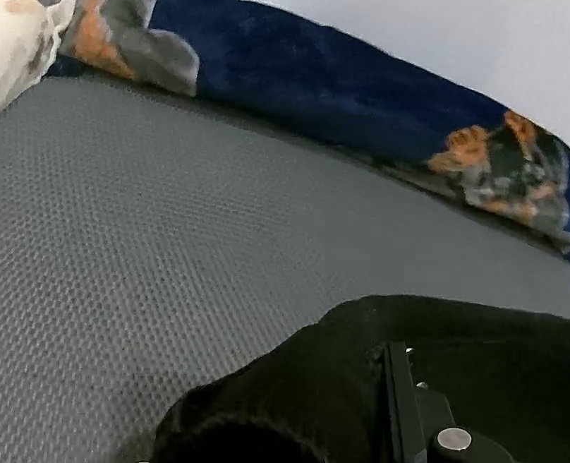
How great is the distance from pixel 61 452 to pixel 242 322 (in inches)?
4.97

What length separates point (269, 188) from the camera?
0.33m

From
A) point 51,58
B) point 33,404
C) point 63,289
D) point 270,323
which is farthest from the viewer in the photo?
point 51,58

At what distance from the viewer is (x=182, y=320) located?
0.23m

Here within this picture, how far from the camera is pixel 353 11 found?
44.9 cm

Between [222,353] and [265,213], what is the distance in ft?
0.38

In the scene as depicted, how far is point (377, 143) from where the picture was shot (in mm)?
424

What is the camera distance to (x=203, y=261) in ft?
0.86

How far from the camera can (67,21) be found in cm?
34.1

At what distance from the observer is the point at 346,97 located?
39.9cm

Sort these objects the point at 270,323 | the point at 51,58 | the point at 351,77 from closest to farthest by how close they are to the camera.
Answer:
the point at 270,323
the point at 51,58
the point at 351,77

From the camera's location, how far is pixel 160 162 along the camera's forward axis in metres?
0.30

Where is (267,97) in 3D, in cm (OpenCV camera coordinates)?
(-1.8, -12.1, 38.5)

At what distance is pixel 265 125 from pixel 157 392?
26.1 centimetres

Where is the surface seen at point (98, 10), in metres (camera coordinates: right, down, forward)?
(-0.181, -0.201, 0.339)

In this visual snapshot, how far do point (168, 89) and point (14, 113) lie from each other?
0.14m

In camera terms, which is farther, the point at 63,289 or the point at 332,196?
the point at 332,196

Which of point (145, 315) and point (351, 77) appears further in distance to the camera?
point (351, 77)

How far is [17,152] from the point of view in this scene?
251mm

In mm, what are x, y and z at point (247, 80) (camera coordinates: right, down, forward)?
(-37, -136, 377)

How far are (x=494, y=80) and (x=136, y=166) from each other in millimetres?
444

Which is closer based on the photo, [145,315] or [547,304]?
[145,315]

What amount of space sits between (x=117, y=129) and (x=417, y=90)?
0.29 meters
